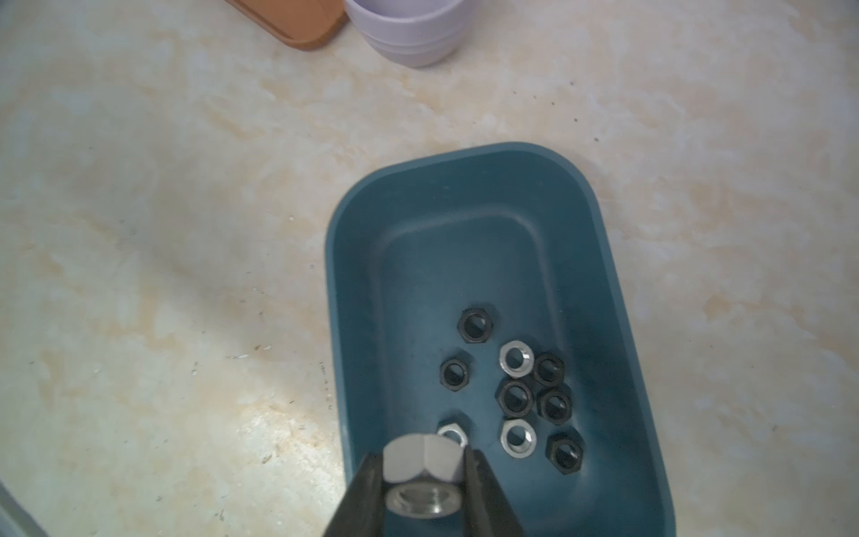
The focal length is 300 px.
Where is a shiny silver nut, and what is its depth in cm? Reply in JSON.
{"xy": [416, 455], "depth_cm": 7.9}
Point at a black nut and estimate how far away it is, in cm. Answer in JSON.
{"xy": [454, 368], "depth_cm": 22.6}
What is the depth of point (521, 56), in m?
0.27
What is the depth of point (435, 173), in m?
0.20
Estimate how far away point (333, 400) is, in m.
0.23
